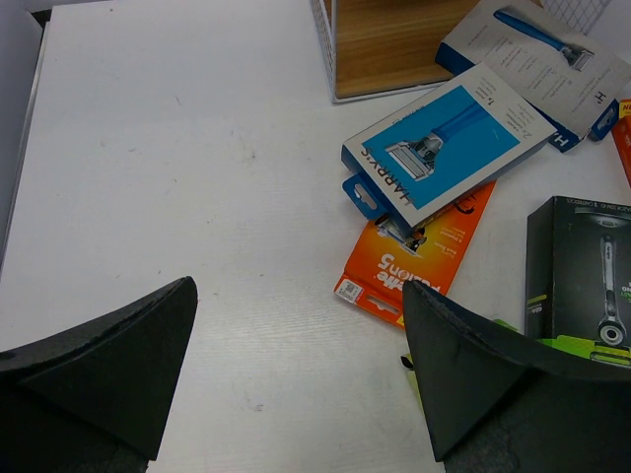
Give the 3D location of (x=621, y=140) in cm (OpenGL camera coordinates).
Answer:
(34.7, 11.3, -43.1)

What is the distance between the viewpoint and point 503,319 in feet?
1.262

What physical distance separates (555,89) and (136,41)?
1.751ft

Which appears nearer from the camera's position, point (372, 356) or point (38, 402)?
point (38, 402)

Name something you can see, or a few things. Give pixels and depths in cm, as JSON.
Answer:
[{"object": "blue-and-white rectangular razor pack", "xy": [449, 148], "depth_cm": 38.6}, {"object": "black pack", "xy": [578, 271], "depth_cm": 34.3}]

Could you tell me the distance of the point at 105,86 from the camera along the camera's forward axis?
50.8cm

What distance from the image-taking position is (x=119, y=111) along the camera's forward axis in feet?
1.617

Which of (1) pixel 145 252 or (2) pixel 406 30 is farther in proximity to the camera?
(2) pixel 406 30

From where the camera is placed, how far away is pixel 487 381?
3.05 inches

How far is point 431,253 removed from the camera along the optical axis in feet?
1.267

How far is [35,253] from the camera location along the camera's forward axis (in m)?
0.435

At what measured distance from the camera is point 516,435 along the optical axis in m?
0.067

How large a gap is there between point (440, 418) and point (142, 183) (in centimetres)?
44.0

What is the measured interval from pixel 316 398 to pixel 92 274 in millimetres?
277

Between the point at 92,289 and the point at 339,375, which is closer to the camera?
the point at 339,375

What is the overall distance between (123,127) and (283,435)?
1.333ft

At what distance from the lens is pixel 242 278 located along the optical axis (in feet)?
1.356

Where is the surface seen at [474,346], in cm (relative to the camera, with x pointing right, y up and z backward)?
(3.5, -2.3, -8.4)
